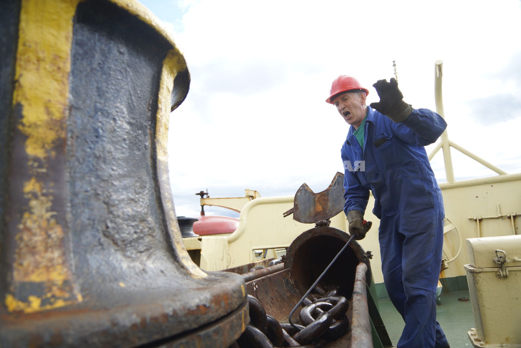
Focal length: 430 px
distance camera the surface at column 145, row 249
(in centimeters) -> 114.9cm
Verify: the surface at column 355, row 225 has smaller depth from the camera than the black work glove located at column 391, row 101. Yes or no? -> no
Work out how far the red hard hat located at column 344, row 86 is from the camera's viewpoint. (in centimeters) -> 271.6cm
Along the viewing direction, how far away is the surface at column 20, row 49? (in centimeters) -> 106.4cm
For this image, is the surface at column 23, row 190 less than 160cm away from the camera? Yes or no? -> yes
